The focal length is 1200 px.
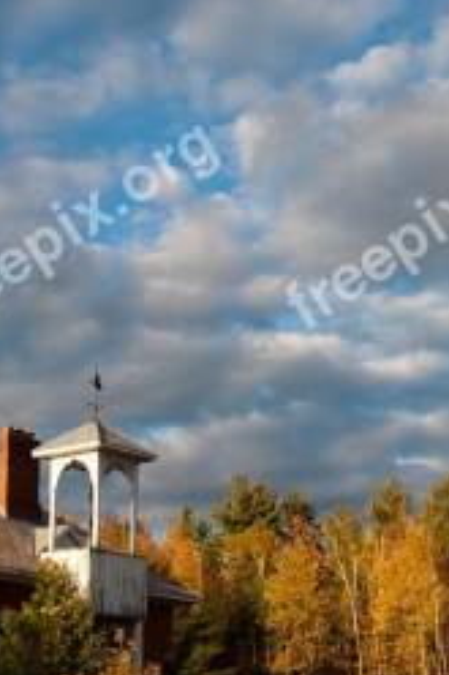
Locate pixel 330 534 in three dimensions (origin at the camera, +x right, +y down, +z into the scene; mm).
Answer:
(6147, 11624, 70728)

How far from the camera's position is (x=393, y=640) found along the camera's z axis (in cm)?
6506

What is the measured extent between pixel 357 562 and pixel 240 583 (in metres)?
7.04

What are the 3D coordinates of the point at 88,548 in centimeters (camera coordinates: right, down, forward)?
(-294, 457, 2566)

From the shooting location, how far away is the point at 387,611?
6288 centimetres

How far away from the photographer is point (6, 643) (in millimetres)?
24051

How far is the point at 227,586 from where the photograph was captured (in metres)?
68.1

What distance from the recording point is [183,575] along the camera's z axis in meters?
73.3

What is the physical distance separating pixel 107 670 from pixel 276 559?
1959 inches

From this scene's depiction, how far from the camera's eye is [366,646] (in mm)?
66291

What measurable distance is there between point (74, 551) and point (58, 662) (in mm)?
2685

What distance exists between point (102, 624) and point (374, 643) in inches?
1605

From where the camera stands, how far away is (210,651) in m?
58.2

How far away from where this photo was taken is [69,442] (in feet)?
86.9

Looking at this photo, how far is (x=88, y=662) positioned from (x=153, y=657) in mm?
5914

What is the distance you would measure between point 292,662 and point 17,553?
129 ft

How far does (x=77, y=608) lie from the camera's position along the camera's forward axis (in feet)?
79.6

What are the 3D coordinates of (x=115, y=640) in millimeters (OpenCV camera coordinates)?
(-2542, 7087, 27774)
